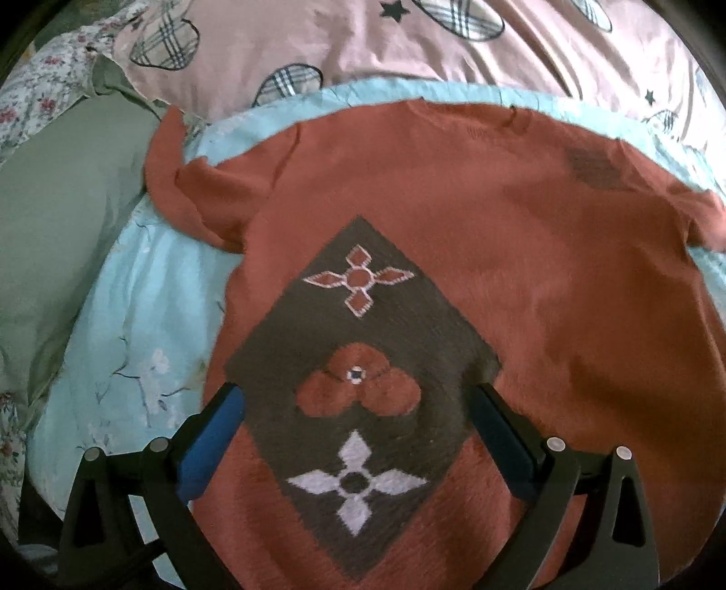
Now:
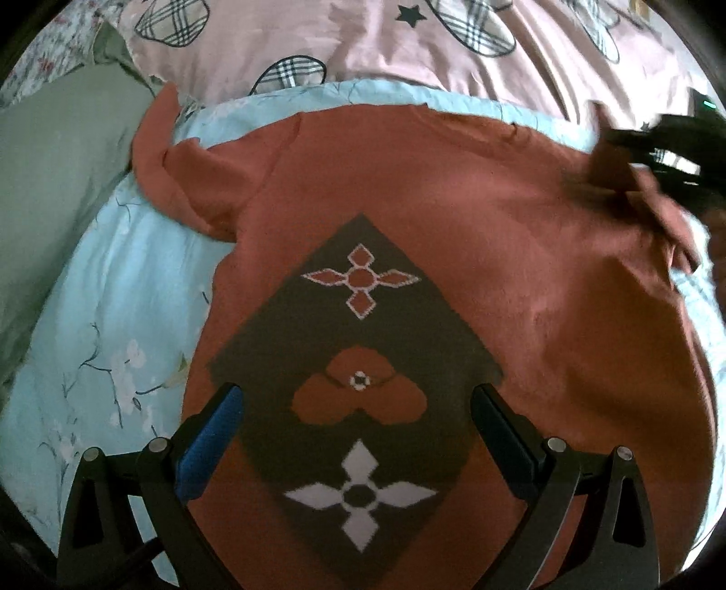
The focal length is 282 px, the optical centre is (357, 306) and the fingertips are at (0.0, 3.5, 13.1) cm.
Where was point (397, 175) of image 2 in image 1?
[394, 173]
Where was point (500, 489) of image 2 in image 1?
[494, 479]
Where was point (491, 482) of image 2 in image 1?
[485, 472]
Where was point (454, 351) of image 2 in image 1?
[450, 343]
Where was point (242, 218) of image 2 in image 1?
[250, 229]
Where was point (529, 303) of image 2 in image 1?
[530, 291]
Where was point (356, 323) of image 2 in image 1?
[354, 321]
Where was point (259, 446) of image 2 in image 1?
[265, 438]
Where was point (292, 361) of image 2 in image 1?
[295, 360]
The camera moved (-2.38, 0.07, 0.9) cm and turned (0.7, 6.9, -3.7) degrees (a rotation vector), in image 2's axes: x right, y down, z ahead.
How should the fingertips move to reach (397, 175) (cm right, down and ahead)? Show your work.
In image 1: (394, 173)
Lens distortion: small
Corrected for the turn = (394, 173) rotated by (-0.7, -6.9, 3.7) degrees = (368, 180)
Disparity in x = 368 - 397 = -29 px
Pixels from centre = 368 - 357 = 11 px
Depth = (focal length * move right - pixels from centre * move ahead) / disparity = (282 * (-2.38) - 11 * 0.9) / (-29) = (-671.16 - 9.9) / (-29) = -681.06 / (-29) = 23.5 cm
Right of the camera ≈ 3.7 cm
Down from the camera ≈ -11.9 cm
Offset = (right, down, depth) - fingertips = (3.7, -11.9, 23.5) - (0.0, 3.5, 13.1) = (3.7, -15.4, 10.4) cm
If I closed now, would that point be between the fingertips? no
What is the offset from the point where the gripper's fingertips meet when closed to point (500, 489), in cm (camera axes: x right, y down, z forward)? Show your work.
In image 1: (494, 479)
Lens distortion: too large to triangulate
Depth ≈ 11.2 cm
Right of the camera ≈ 7.6 cm
Down from the camera ≈ 9.7 cm
Offset = (right, down, depth) - fingertips = (7.6, 9.7, 11.2) - (0.0, 3.5, 13.1) = (7.6, 6.2, -1.9) cm
If I closed now, would that point be between the fingertips? no
